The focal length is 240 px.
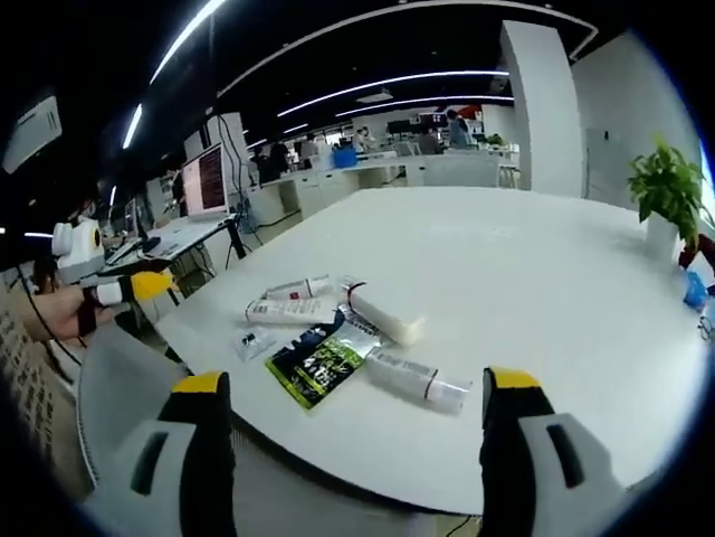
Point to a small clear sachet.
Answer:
(254, 342)

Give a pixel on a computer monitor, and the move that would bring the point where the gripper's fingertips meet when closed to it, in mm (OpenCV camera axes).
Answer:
(208, 181), offset (-496, -338, 502)

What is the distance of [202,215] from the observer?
70.0 cm

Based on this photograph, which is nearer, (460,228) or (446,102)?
(460,228)

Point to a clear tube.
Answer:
(412, 379)

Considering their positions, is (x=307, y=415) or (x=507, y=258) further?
(x=507, y=258)

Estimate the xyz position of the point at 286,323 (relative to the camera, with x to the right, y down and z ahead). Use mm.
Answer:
(-114, 93, 370)

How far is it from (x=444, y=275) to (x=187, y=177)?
3.096 feet

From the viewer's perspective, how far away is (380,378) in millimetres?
249

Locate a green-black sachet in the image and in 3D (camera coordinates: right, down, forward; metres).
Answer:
[315,366], at (-0.051, 0.126, 0.279)

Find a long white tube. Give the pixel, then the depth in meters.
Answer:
(291,312), 0.363 meters

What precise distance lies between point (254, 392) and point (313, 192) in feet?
9.783

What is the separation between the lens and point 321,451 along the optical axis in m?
0.178

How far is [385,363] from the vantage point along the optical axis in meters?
0.238

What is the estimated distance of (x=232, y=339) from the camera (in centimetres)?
35.1

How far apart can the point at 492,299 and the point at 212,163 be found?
813 mm

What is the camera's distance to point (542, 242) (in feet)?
1.440

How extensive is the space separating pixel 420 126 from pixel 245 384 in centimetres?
541.3

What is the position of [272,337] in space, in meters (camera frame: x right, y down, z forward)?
(-0.132, 0.110, 0.346)

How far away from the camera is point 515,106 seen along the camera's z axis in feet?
5.986

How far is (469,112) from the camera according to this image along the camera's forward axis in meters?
4.484

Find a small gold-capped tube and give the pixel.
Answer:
(299, 289)

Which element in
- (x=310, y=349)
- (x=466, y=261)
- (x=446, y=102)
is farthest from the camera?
(x=446, y=102)
